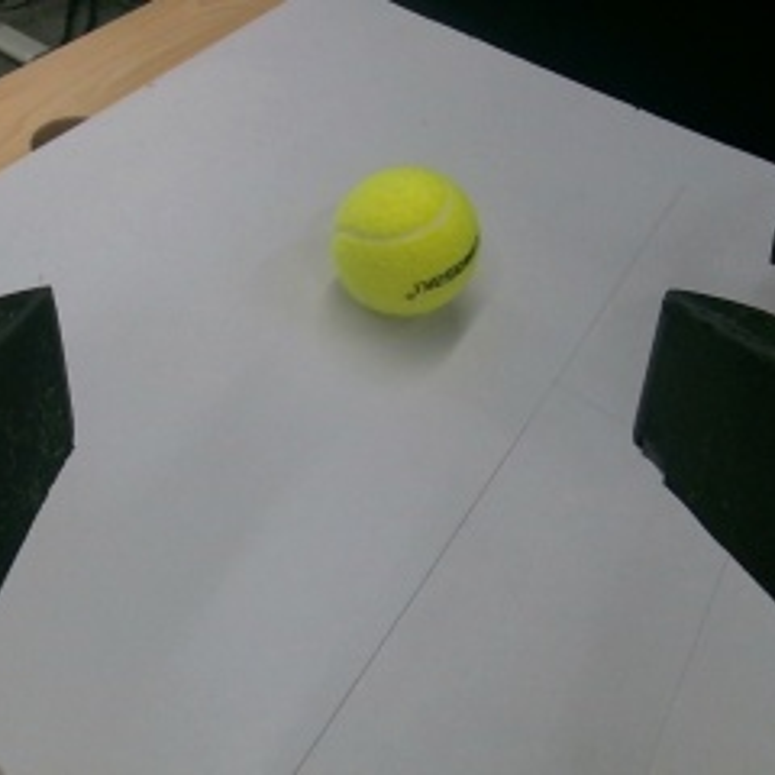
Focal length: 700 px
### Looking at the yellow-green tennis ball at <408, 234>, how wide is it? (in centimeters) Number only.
6.1

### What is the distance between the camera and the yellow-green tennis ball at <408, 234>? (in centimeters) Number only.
28.8

